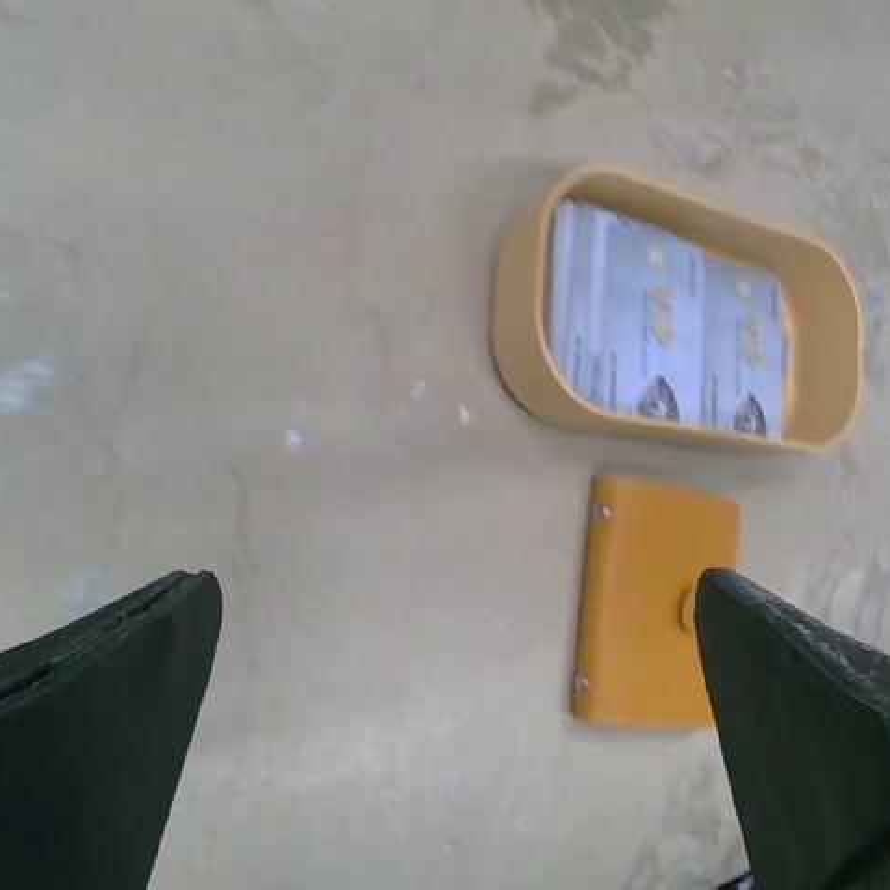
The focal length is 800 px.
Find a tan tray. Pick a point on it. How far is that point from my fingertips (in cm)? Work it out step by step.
Where the fingertips would meet: pixel (454, 587), depth: about 14.8 cm
Tan tray: pixel (722, 230), depth: about 36.3 cm
Ahead = object depth - fingertip depth = 36.3 - 14.8 = 21.5 cm
Right of the fingertips: about 11.1 cm
Down from the fingertips: about -12.6 cm
Total distance = sqrt(ahead^2 + right^2 + down^2) = sqrt(21.5^2 + 11.1^2 + (-12.6)^2) = 27.3 cm
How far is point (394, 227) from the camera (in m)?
0.313
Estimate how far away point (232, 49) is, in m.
0.286
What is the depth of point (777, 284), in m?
0.408
